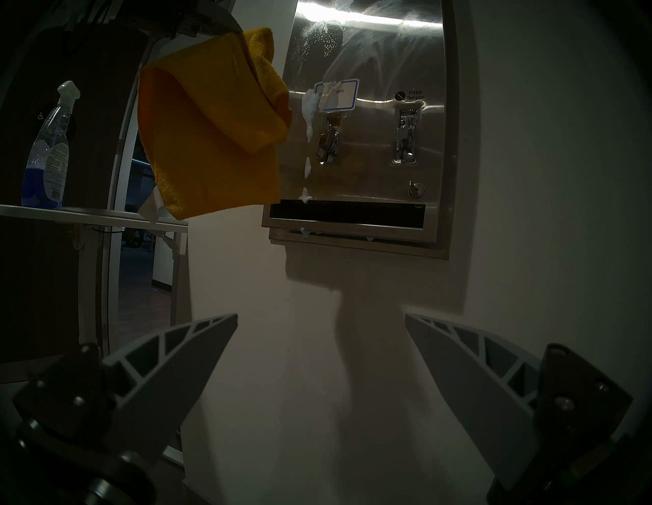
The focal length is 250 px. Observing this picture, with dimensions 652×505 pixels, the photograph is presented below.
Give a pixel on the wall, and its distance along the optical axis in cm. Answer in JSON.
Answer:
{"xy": [320, 317], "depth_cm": 45.2}

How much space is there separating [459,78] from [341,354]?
0.515m

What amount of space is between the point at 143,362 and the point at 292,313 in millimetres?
421

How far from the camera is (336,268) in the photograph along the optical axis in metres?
0.444

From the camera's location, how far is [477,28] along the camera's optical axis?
344 mm

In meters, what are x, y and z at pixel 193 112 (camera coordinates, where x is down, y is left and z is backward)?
(-0.160, 0.149, -0.264)

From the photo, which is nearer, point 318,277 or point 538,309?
point 538,309

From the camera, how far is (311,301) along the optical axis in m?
0.462

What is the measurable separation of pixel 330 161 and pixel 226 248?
0.321 m

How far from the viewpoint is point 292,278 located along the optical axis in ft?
1.582

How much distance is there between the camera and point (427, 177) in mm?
339

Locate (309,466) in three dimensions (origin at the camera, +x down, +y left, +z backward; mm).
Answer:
(436, 25, -442)

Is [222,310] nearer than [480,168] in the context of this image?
No

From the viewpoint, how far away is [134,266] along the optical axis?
395.1 centimetres

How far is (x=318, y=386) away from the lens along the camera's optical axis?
444 mm

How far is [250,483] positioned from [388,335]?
0.526m

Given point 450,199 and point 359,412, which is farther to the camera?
point 359,412

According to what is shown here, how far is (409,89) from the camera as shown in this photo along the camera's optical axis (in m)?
0.350
